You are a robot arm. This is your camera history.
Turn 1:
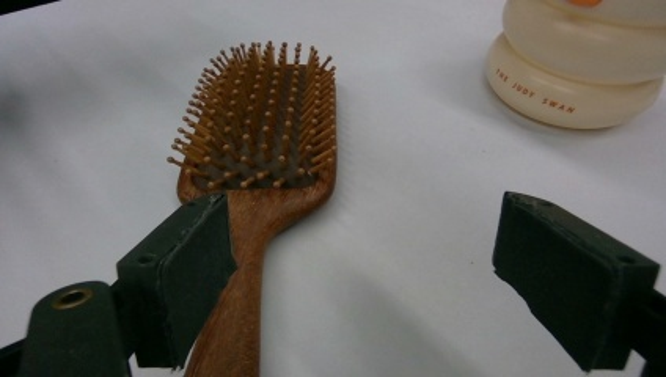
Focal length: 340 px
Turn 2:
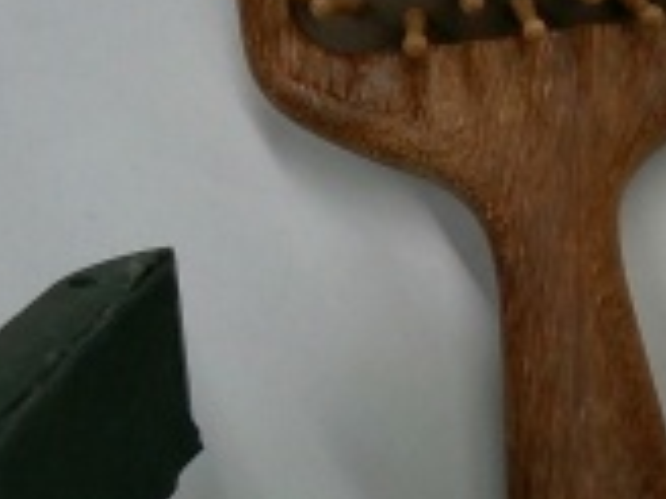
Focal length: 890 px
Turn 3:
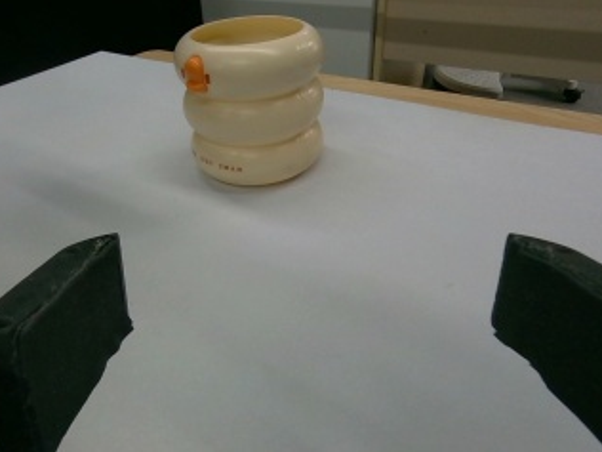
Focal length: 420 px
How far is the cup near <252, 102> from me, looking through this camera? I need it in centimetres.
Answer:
26.4
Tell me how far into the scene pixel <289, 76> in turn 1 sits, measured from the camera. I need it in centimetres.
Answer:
22.0
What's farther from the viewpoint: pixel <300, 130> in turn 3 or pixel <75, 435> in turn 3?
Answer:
pixel <300, 130> in turn 3
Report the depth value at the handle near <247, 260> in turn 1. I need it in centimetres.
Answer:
14.8
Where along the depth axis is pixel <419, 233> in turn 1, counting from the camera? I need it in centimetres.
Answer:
17.1
